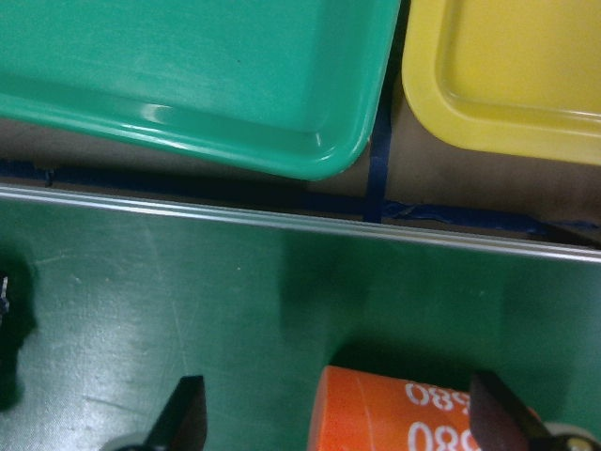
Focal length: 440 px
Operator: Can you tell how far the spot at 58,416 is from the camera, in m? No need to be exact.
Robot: about 0.20m
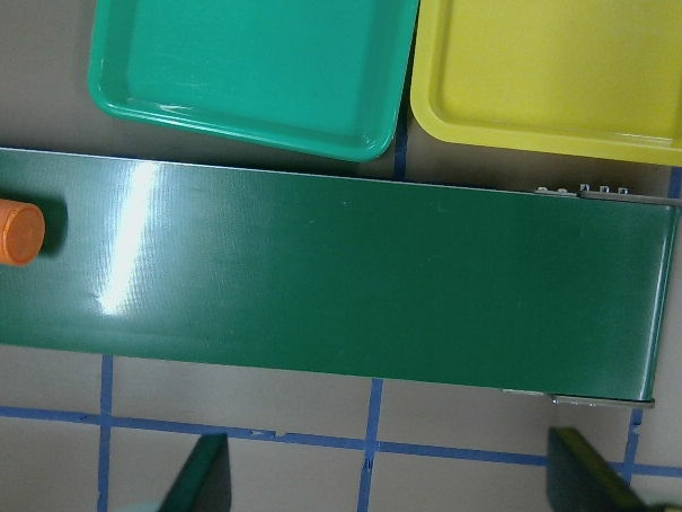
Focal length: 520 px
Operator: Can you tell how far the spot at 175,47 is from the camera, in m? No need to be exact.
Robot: about 0.44m
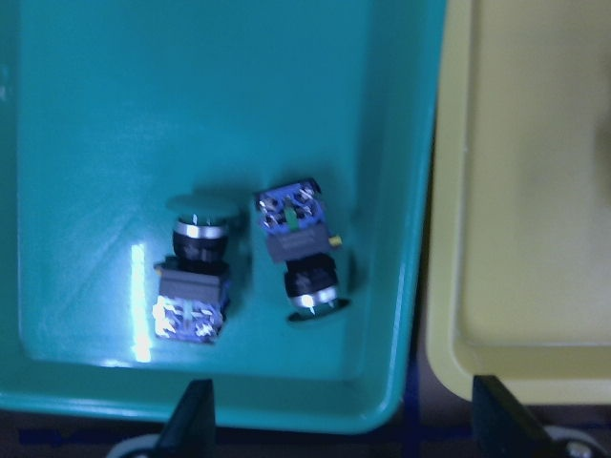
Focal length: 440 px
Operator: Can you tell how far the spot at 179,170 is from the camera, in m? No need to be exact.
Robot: about 0.25m
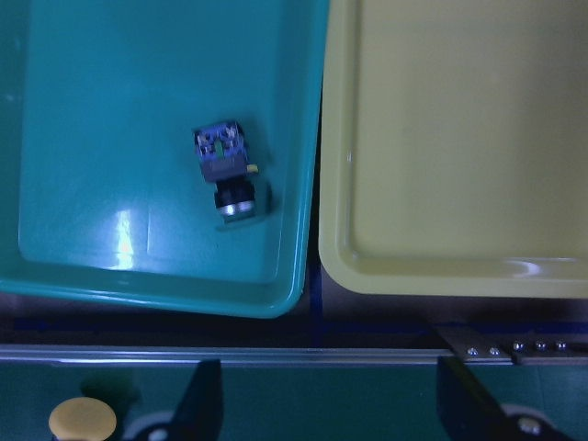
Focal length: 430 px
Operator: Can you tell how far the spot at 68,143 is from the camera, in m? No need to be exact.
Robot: about 0.33m
